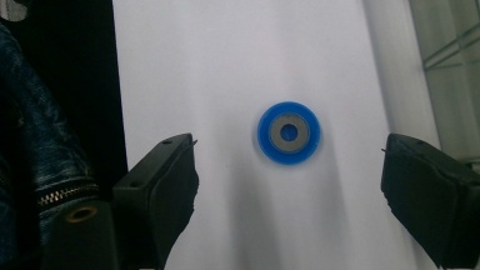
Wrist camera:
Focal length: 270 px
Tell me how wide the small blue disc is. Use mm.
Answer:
28 millimeters
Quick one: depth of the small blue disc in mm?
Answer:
128 millimeters
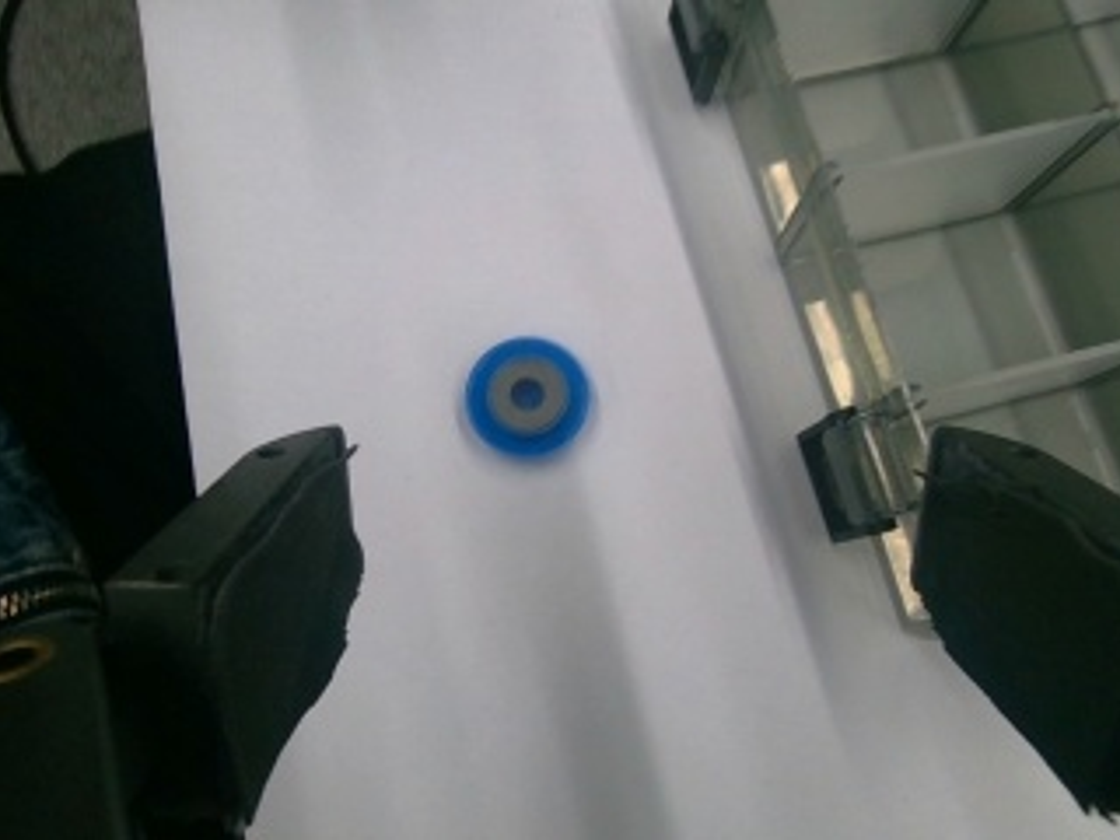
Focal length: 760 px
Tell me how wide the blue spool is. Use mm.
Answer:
28 millimeters
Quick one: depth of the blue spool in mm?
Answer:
179 millimeters
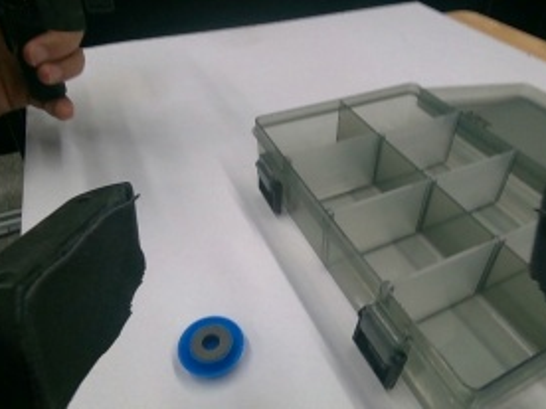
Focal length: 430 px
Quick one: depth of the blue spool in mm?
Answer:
193 millimeters
